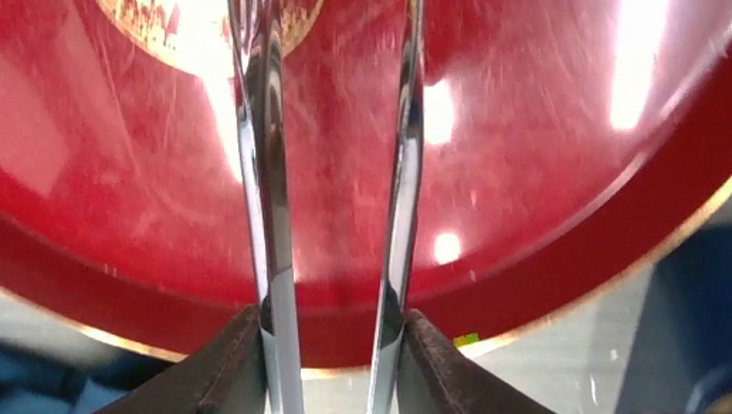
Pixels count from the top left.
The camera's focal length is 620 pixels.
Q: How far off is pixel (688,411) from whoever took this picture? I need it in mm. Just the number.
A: 177
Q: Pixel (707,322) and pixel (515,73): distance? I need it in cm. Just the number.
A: 9.2
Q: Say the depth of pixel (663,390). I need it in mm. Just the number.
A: 202
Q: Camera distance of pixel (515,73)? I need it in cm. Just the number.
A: 17.6
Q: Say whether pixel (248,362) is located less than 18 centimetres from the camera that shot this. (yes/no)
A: Yes.
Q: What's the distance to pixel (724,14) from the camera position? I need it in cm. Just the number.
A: 15.7
